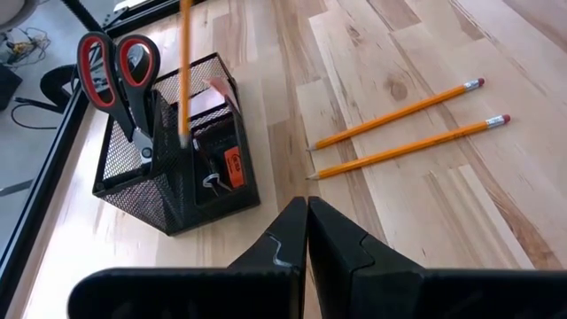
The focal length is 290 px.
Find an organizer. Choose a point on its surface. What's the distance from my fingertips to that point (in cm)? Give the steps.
Where the fingertips would meet: pixel (312, 212), depth ≈ 11.0 cm
Organizer: pixel (152, 190), depth ≈ 23.9 cm
Forward = object depth - fingertip depth = 23.9 - 11.0 = 12.9 cm
Right of the fingertips ≈ -12.1 cm
Down from the fingertips ≈ 0.4 cm
Total distance = √(forward² + right² + down²) = √(12.9² + (-12.1)² + 0.4²) = 17.7 cm
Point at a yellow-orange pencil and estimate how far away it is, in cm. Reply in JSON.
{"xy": [499, 120], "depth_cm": 25.7}
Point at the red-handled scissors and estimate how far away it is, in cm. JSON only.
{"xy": [107, 100], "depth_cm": 26.4}
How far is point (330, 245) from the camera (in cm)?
7.1
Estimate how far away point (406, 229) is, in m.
0.24
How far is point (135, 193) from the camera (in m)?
0.23
